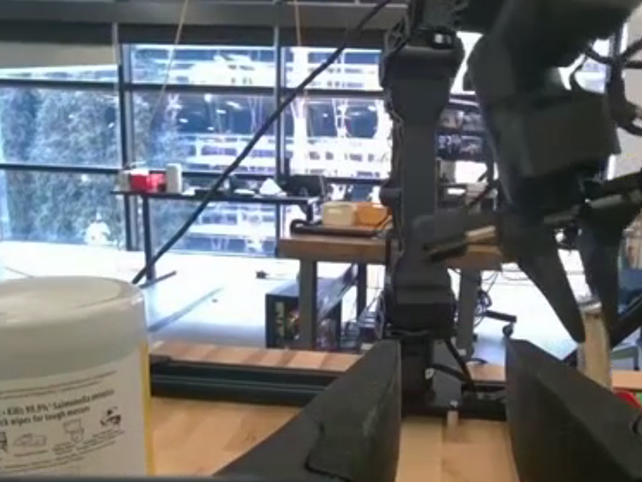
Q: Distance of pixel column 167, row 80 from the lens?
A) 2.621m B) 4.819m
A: B
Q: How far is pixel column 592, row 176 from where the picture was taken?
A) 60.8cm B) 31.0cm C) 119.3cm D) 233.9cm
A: B
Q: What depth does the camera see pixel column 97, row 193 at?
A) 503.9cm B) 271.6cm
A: A
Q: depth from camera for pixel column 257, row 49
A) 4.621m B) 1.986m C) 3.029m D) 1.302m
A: A
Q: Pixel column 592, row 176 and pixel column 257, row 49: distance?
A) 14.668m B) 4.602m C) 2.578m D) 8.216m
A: B
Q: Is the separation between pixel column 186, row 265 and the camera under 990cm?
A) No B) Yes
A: B
